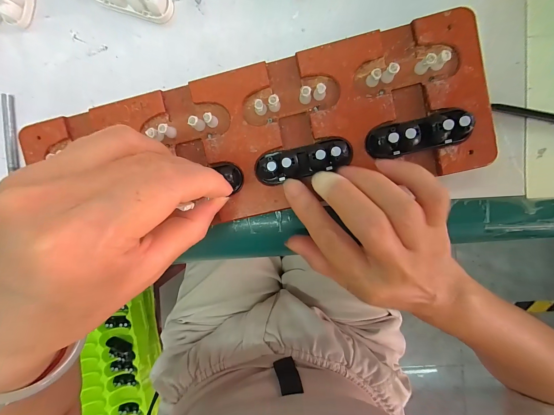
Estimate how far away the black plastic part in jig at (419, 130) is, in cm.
15.4
